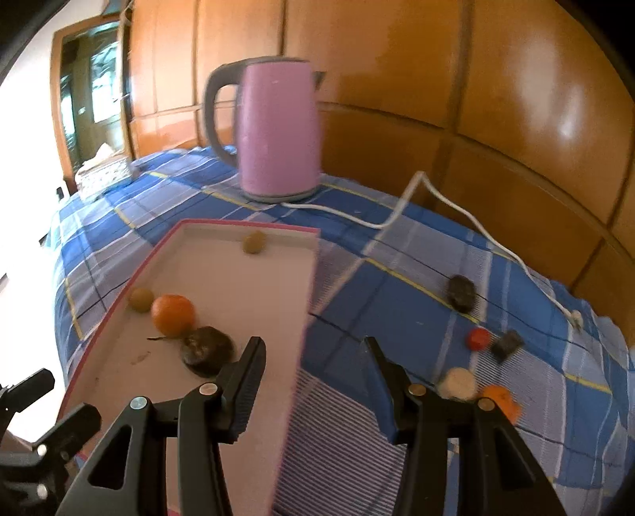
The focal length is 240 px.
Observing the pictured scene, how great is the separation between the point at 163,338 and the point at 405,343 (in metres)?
0.232

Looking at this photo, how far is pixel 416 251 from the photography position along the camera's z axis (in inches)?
12.67

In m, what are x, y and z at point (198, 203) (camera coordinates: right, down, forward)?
(-0.207, -0.135, 0.396)

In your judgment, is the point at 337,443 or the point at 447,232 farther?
the point at 447,232

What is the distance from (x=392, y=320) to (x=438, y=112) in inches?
14.35

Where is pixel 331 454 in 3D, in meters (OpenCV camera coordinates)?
(0.014, 0.127, 0.142)

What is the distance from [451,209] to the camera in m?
0.393

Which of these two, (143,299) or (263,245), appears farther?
(263,245)

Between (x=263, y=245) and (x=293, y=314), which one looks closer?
(x=293, y=314)

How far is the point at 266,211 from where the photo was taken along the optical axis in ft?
1.203

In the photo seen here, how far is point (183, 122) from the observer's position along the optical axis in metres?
0.687

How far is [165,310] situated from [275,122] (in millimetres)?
292

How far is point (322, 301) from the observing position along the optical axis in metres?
0.246

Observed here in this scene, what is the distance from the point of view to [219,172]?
0.508 metres

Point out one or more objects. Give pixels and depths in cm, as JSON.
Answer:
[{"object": "checked blue cloth", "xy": [397, 301], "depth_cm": 25.5}, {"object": "dark wedge", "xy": [507, 344], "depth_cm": 18.8}]

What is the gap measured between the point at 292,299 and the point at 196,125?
2.614 feet

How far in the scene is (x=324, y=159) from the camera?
501 mm

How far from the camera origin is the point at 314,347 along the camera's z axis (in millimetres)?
208
